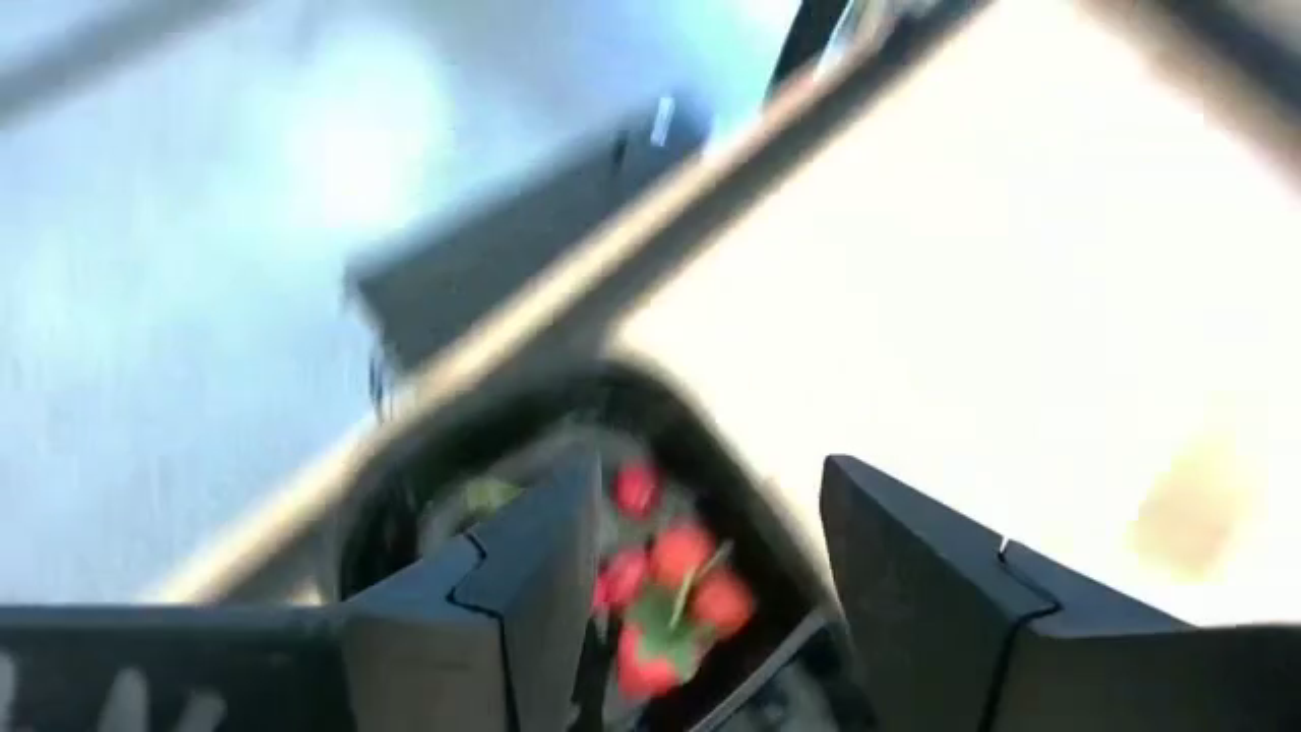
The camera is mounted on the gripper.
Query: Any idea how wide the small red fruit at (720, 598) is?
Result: About 2.1 centimeters across.
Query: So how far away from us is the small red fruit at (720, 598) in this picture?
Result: Estimated at 23.2 centimeters.
